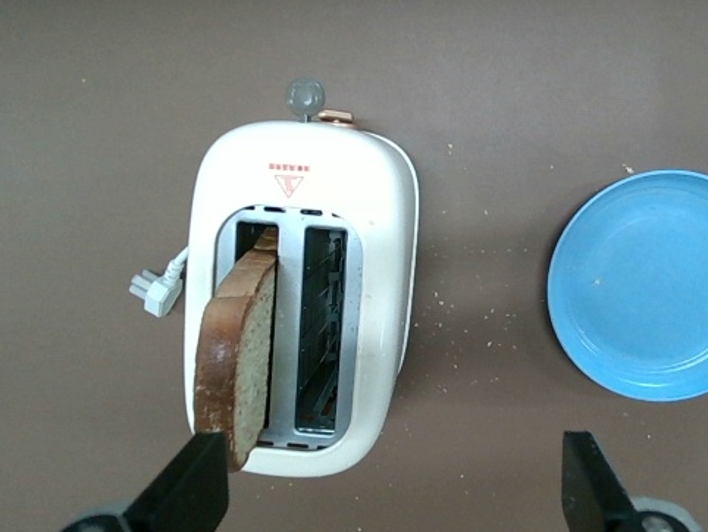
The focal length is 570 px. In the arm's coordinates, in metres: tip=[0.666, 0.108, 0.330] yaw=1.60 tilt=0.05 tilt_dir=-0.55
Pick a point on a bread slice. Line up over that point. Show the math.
Bread slice: at (232, 353)
Where the gripper would land: (431, 250)
Gap right in the picture ≈ -0.088 m
Gap up in the picture ≈ -0.009 m
Picture right, in the arm's axes = (cos(yaw), sin(yaw)) = (cos(1.60), sin(1.60)) = (-0.029, 1.000)
Picture up, in the arm's axes = (-sin(yaw), cos(yaw)) = (-1.000, -0.029)
Move = gap right × picture right + gap up × picture up = -0.088 × (-0.029, 1.000) + (-0.009) × (-1.000, -0.029) = (0.012, -0.088) m
Goal = tip + move = (0.666, 0.108) + (0.012, -0.088) = (0.678, 0.020) m
Length of the move = √(0.012² + (-0.088)²) = 0.089 m
Lined up before moving (within 0.02 m)? 0.089 ≥ 0.02, so no
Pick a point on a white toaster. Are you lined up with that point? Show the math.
White toaster: at (331, 184)
Where the gripper would land: (431, 250)
Gap right in the picture ≈ -0.052 m
Gap up in the picture ≈ 0.067 m
Picture right, in the arm's axes = (cos(yaw), sin(yaw)) = (cos(1.60), sin(1.60)) = (-0.029, 1.000)
Picture up, in the arm's axes = (-sin(yaw), cos(yaw)) = (-1.000, -0.029)
Move = gap right × picture right + gap up × picture up = -0.052 × (-0.029, 1.000) + 0.067 × (-1.000, -0.029) = (-0.065, -0.054) m
Goal = tip + move = (0.666, 0.108) + (-0.065, -0.054) = (0.601, 0.054) m
Length of the move = √((-0.065)² + (-0.054)²) = 0.085 m
Lined up (within 0.02 m)? 0.085 ≥ 0.02, so no
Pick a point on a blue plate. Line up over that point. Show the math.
Blue plate: at (667, 269)
Where the gripper would land: (431, 250)
Gap right in the picture ≈ 0.204 m
Gap up in the picture ≈ -0.020 m
Picture right, in the arm's axes = (cos(yaw), sin(yaw)) = (cos(1.60), sin(1.60)) = (-0.029, 1.000)
Picture up, in the arm's axes = (-sin(yaw), cos(yaw)) = (-1.000, -0.029)
Move = gap right × picture right + gap up × picture up = 0.204 × (-0.029, 1.000) + (-0.020) × (-1.000, -0.029) = (0.014, 0.205) m
Goal = tip + move = (0.666, 0.108) + (0.014, 0.205) = (0.680, 0.313) m
Length of the move = √(0.014² + 0.205²) = 0.205 m
Lined up before moving (within 0.02 m)? 0.205 ≥ 0.02, so no
